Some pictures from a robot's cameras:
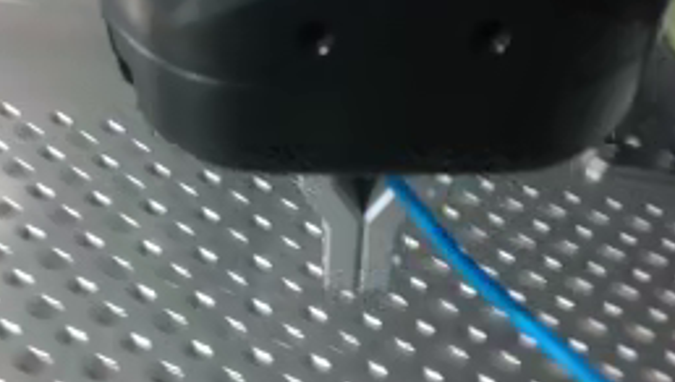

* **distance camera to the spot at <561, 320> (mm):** 306
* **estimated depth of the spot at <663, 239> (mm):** 355
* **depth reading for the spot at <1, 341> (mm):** 241
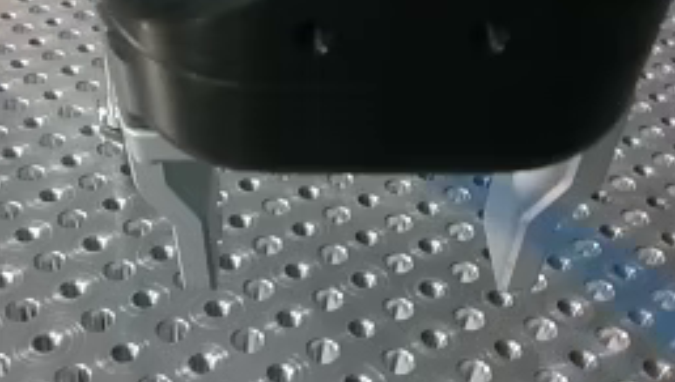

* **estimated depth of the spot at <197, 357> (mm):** 201
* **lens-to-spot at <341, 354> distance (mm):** 207
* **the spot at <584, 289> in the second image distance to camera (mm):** 240
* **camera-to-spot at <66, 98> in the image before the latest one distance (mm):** 322
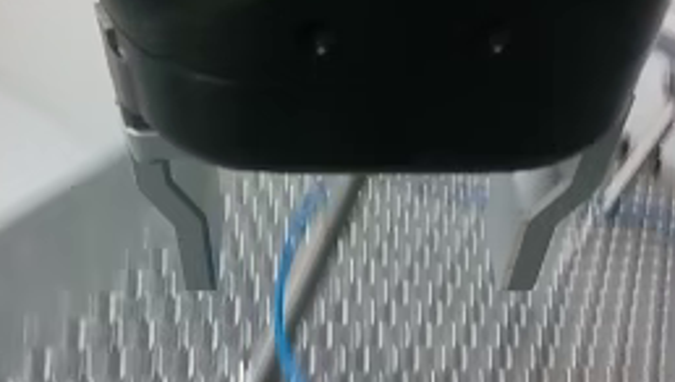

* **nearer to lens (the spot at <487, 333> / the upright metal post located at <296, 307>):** upright metal post located at <296, 307>
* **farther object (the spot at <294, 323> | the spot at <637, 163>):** spot at <637, 163>
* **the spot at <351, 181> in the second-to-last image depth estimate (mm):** 271
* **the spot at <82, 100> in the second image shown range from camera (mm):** 294
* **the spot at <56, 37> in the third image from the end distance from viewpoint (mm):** 346
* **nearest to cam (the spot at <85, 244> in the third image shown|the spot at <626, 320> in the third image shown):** spot at <85, 244> in the third image shown
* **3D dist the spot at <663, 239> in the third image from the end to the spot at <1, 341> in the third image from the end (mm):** 273
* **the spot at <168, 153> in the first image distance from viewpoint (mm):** 315
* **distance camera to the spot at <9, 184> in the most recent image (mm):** 1368
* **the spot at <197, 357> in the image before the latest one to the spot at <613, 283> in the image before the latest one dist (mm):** 127
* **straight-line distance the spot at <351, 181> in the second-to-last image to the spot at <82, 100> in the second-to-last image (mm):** 107
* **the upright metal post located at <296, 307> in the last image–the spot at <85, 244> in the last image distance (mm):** 111
